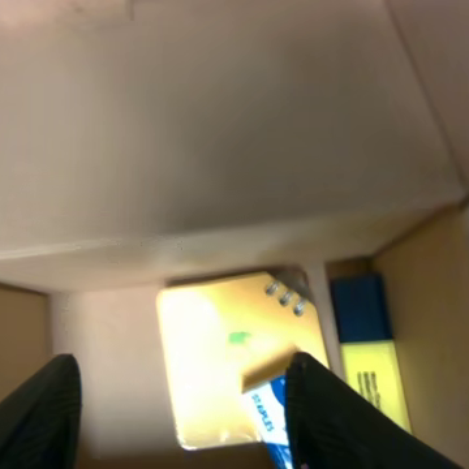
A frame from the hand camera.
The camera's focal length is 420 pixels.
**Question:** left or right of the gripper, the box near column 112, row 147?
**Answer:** left

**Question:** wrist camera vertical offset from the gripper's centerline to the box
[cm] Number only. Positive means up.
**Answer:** +3.3

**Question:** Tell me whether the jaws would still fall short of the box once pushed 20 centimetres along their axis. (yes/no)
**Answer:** No.

